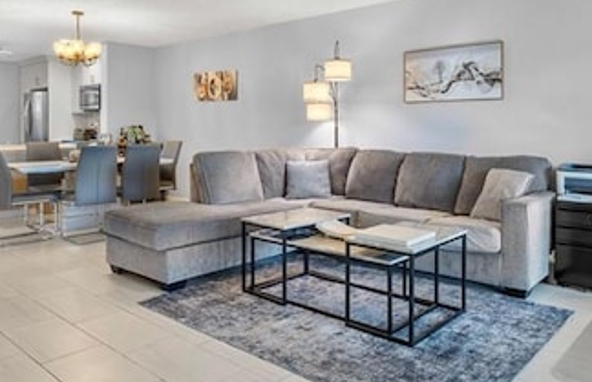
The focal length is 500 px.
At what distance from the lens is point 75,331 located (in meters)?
3.26

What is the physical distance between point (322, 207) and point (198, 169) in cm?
118

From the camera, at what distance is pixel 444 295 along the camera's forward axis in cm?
369

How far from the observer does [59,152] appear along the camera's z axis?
688 centimetres

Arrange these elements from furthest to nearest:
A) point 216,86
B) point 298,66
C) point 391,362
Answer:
point 216,86 > point 298,66 > point 391,362

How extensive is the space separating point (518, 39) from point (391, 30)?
55.9 inches

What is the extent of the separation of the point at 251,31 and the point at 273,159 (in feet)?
8.57

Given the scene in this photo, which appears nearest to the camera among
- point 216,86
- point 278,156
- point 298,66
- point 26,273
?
point 26,273

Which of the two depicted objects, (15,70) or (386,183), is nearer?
(386,183)

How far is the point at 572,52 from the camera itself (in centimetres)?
392

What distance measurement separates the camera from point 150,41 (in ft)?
26.7

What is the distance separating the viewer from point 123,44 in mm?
8461

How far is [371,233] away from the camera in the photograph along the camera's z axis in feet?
10.4

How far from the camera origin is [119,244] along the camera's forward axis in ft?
14.1

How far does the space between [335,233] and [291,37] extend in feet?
12.3

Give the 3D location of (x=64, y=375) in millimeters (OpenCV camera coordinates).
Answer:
(-1116, 887, 2724)

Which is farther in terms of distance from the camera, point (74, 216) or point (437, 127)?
point (74, 216)

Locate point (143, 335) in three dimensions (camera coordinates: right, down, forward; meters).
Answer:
(-0.87, 0.82, 3.17)

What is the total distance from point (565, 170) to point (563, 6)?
4.73 feet

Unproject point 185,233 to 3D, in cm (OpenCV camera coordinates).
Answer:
(-81, 29, 394)

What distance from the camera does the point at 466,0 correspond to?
14.9 ft

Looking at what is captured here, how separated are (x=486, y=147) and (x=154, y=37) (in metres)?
5.47

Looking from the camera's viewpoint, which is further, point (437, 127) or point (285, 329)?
point (437, 127)
